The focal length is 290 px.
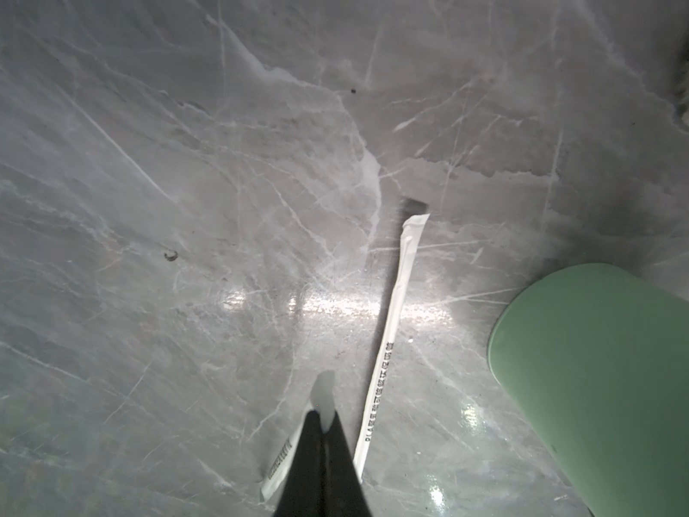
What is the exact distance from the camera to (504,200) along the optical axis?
0.546 ft

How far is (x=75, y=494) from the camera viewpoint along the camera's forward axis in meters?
0.227

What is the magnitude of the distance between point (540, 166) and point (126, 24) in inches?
8.16

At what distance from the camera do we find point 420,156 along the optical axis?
15.3 cm

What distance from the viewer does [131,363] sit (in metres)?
0.183

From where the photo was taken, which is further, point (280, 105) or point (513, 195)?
point (513, 195)

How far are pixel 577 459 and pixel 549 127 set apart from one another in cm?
15.2

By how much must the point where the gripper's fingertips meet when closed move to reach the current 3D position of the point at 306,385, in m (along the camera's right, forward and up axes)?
(-0.022, 0.109, -0.034)

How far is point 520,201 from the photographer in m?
0.168

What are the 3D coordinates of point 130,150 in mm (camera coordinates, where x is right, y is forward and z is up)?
(-106, 136, 50)

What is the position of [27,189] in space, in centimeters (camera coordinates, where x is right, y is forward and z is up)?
(-16.3, 13.7, 3.3)

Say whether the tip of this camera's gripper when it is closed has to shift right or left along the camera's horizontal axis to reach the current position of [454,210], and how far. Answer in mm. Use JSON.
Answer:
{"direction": "right", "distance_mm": 67}

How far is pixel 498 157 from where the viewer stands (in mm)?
157

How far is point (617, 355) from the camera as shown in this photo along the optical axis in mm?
141

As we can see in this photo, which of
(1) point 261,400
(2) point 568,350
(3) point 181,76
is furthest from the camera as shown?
(1) point 261,400

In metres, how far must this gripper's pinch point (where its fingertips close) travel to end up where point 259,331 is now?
0.101

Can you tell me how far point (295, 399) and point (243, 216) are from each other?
13.0cm

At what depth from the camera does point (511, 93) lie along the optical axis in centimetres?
14.6

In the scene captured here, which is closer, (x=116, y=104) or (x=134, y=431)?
(x=116, y=104)

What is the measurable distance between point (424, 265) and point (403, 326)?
42 mm

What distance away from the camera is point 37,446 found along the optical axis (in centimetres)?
20.3

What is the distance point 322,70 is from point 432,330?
0.156 meters

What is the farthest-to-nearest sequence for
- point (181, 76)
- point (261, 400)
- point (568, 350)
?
point (261, 400) > point (568, 350) > point (181, 76)

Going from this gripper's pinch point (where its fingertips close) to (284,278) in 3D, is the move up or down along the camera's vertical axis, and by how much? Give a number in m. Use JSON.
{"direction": "up", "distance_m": 0.040}

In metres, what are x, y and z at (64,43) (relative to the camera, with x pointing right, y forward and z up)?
(-0.122, 0.118, 0.088)

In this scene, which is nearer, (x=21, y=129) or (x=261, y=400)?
(x=21, y=129)

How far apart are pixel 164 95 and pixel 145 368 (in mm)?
159
